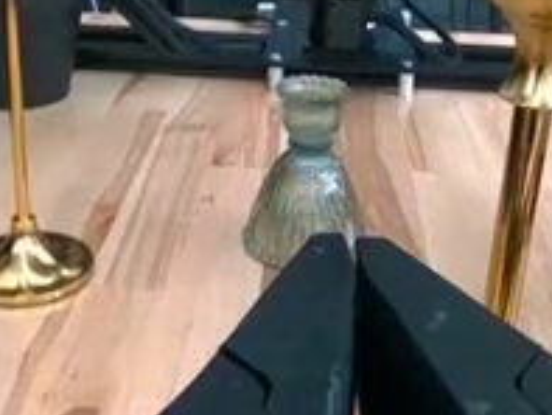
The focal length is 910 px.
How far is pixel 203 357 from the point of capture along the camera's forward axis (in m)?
0.416

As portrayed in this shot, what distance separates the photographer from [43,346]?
41.8cm

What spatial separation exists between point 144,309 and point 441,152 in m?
0.274

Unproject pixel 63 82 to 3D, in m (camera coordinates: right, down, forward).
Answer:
(-0.166, -0.098, 0.702)

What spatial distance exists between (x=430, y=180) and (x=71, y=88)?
0.307 metres

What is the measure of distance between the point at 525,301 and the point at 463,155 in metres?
0.187

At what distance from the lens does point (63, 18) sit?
67.6 centimetres

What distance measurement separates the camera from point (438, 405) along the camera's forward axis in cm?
7.0

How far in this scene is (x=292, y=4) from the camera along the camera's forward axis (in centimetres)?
80.9

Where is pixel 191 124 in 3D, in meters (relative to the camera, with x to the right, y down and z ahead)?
(-0.062, -0.062, 0.669)

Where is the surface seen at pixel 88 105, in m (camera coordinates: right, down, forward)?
(-0.145, -0.080, 0.698)

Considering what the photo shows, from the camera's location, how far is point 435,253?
0.508 metres

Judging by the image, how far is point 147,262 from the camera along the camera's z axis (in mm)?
488

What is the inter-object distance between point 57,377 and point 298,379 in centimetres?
34.9

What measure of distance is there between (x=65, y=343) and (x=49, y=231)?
0.110 meters

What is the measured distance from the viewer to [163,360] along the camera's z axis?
1.356 feet

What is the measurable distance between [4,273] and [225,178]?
0.572 ft

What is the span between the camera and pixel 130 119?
2.220ft
